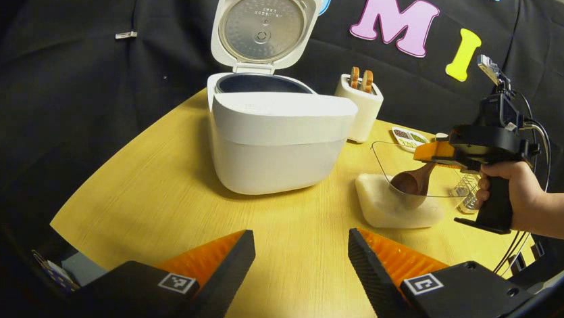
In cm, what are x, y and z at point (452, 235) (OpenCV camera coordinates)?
(36.2, 20.6, 33.6)

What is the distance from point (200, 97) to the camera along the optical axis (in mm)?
678

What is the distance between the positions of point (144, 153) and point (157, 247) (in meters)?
0.246

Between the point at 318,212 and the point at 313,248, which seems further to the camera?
the point at 318,212

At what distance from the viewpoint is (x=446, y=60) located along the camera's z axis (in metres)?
0.616

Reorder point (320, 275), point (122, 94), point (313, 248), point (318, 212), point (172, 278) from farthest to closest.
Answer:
point (122, 94), point (318, 212), point (313, 248), point (320, 275), point (172, 278)

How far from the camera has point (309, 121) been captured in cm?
27.8

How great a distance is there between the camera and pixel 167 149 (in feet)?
1.396

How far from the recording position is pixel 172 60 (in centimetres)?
68.9

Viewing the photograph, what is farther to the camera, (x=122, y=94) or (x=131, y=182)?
(x=122, y=94)

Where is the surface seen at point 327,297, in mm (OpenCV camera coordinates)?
(54, 215, 231)

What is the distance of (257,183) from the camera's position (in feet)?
1.094

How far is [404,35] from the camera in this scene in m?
0.598

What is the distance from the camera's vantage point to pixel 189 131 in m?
0.498

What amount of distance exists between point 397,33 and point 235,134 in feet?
2.536

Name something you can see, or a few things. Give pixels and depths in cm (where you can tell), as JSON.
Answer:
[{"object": "white toaster", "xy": [362, 103]}, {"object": "clear rice tub", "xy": [400, 195]}, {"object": "cooker", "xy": [270, 138], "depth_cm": 27.9}, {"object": "dark pot", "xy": [261, 84], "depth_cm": 46.8}]

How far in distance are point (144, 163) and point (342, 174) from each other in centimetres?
42.1

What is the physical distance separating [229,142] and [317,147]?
0.129 metres
